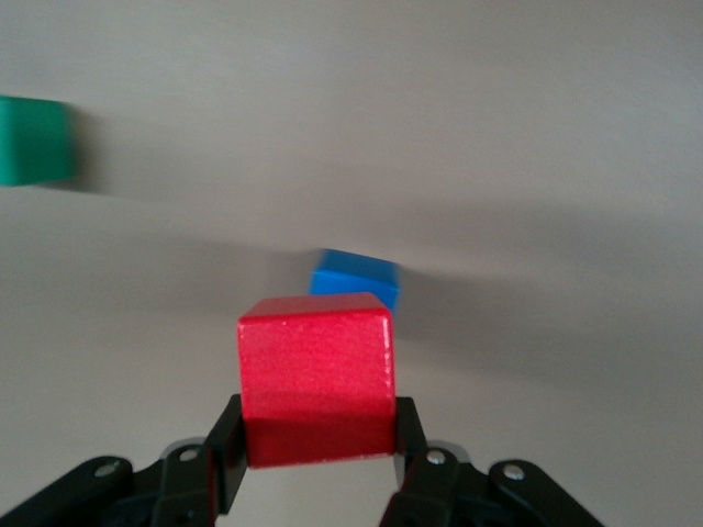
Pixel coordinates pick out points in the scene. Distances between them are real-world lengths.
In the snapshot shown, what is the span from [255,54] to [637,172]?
24.5 cm

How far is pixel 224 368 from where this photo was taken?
0.32 m

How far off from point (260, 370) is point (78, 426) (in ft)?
0.99

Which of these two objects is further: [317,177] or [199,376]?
[199,376]

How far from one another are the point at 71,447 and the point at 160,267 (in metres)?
0.19

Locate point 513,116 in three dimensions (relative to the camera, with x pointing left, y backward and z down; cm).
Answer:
(-9.6, -25.5, -9.0)

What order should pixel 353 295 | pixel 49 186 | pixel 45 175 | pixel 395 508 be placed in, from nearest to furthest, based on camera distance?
pixel 395 508, pixel 353 295, pixel 45 175, pixel 49 186

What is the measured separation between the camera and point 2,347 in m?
0.33

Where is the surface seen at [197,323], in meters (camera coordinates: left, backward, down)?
(0.115, -0.310, 0.042)

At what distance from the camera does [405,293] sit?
0.29m

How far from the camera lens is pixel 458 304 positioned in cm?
29.3

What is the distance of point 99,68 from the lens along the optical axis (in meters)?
0.26

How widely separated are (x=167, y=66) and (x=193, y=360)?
20.3cm

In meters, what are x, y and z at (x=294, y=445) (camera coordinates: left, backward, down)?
(0.019, -0.138, 0.059)

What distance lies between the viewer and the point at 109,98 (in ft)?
0.87

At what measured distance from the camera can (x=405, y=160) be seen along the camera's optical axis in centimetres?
26.7

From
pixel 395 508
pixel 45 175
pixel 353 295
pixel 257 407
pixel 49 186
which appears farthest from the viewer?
pixel 49 186

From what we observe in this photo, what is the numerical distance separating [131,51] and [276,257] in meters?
0.15

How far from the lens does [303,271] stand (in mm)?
293

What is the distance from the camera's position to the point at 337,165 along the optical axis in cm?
27.0

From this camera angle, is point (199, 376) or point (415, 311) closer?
point (415, 311)

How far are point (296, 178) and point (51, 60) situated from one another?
0.549 feet
